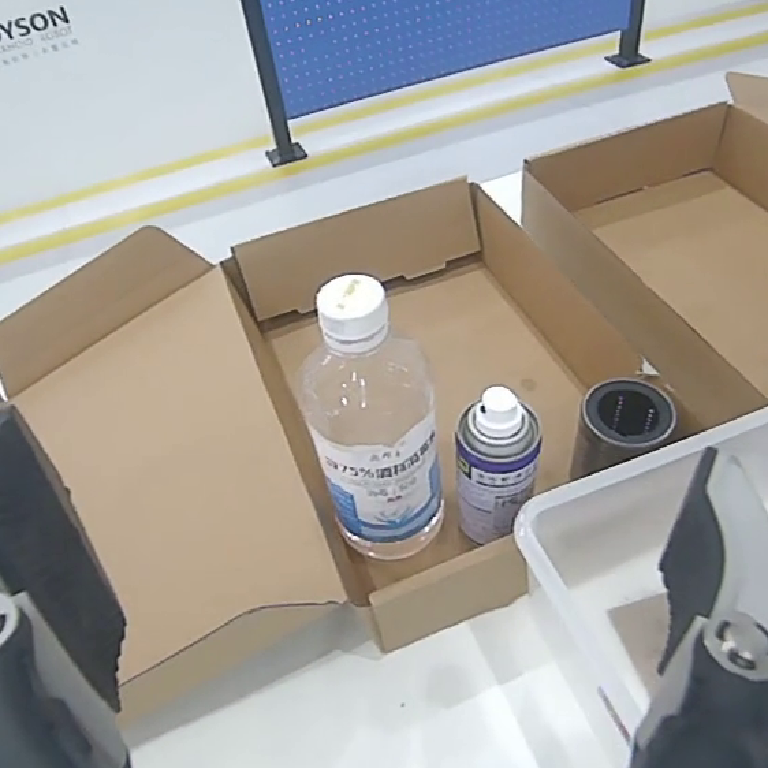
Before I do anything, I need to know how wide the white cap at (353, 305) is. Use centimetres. 3.0
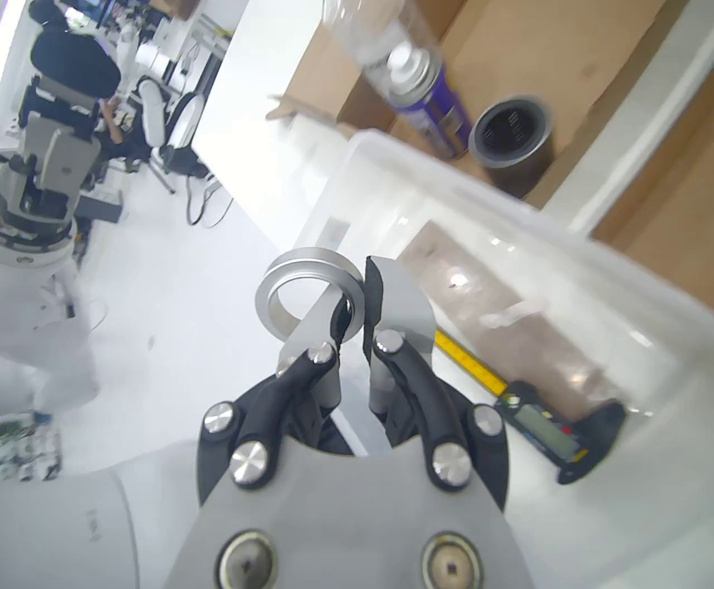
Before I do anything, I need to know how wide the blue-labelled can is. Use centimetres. 4.1
